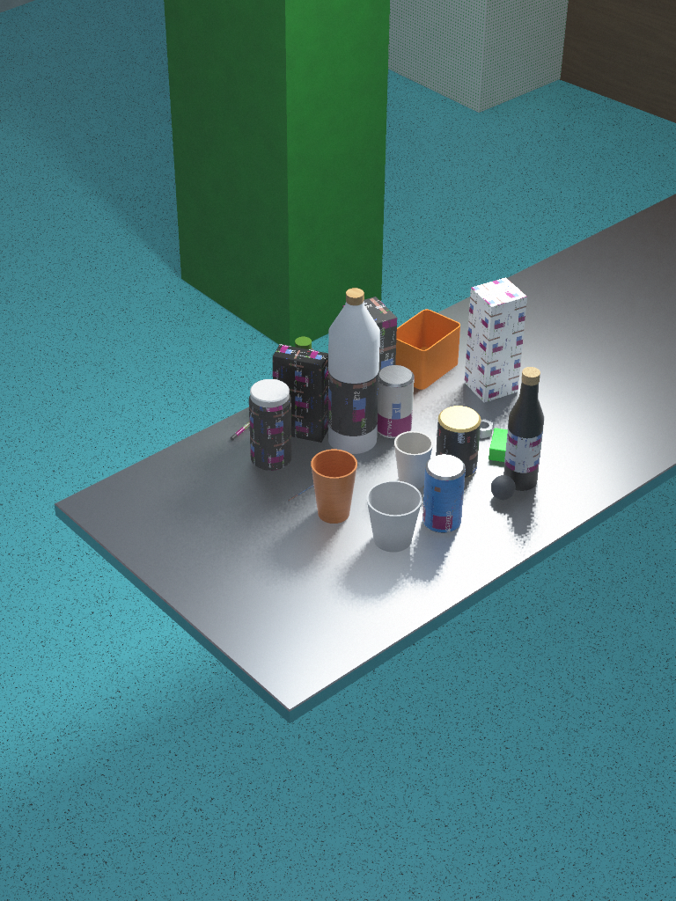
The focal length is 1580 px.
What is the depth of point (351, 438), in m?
2.795
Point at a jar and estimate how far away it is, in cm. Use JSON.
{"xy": [270, 424], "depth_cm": 270.7}
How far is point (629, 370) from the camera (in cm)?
302.4
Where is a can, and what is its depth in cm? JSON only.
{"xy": [394, 400], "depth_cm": 279.3}
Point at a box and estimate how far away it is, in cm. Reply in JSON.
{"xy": [304, 389], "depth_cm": 277.8}
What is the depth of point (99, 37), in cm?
597.8
